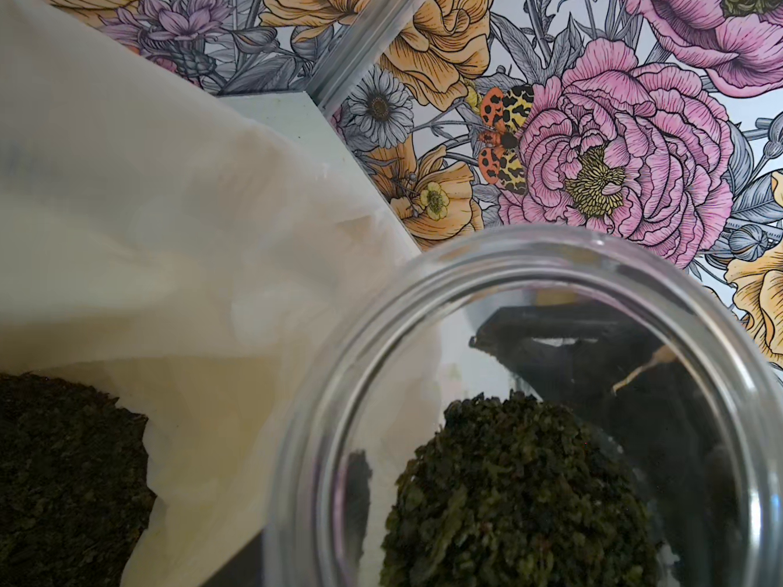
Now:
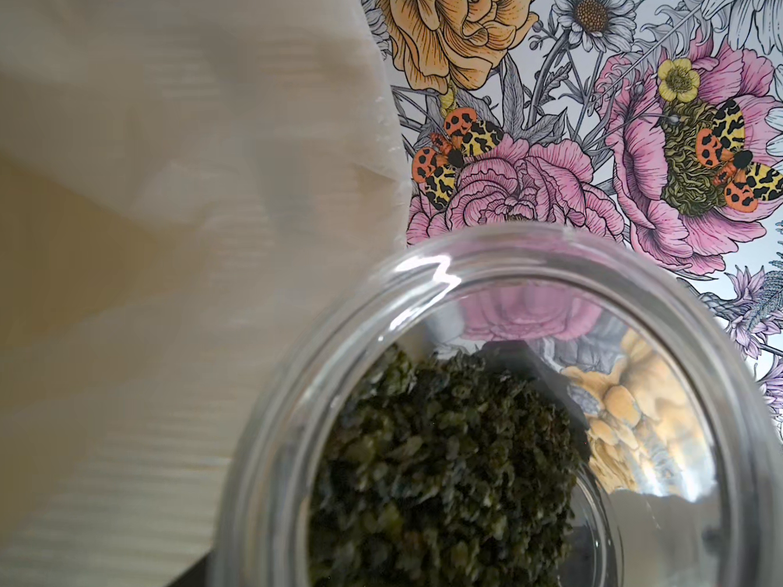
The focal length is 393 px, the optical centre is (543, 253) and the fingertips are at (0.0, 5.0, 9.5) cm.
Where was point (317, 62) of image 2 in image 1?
[248, 172]
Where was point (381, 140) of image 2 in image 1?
[338, 188]
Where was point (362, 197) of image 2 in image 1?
[361, 245]
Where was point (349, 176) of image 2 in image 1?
[342, 235]
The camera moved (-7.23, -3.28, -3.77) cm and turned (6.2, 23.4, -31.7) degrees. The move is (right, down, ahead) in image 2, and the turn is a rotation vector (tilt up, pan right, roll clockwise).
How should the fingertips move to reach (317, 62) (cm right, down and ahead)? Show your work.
Match in image 1: (248, 172)
Lens distortion: small
Corrected for the turn = (248, 172) rotated by (-6.2, -23.4, 31.7) degrees = (44, -75)
Parallax in x = 44 - 317 = -273 px
Pixels from centre = 44 - 543 = -499 px
Depth = (focal length * move right - pixels from centre * move ahead) / parallax = (393 * (-7.23) - (-499) * (-3.77)) / (-273) = (-2841.39 - 1881.23) / (-273) = -4722.62 / (-273) = 17.3 cm
Right of the camera ~ -9.9 cm
Down from the camera ~ -7.9 cm
Offset = (right, down, depth) - fingertips = (-9.9, -7.9, 17.3) - (0.0, 5.0, 9.5) = (-9.9, -12.9, 7.8) cm
Would closing now pinch that exact spot? no
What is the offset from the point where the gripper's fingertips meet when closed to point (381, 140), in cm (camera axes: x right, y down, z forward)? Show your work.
Match in image 1: (338, 188)
Lens distortion: small
Corrected for the turn = (338, 188) rotated by (-6.2, -23.4, 31.7) degrees = (171, 35)
Parallax in x = 171 - 381 = -210 px
Pixels from centre = 171 - 543 = -372 px
Depth = (focal length * move right - pixels from centre * move ahead) / parallax = (393 * (-7.23) - (-372) * (-3.77)) / (-210) = (-2841.39 - 1402.44) / (-210) = -4243.83 / (-210) = 20.2 cm
Right of the camera ~ -8.3 cm
Down from the camera ~ -5.4 cm
Offset = (right, down, depth) - fingertips = (-8.3, -5.4, 20.2) - (0.0, 5.0, 9.5) = (-8.3, -10.4, 10.7) cm
Would closing now pinch that exact spot? no
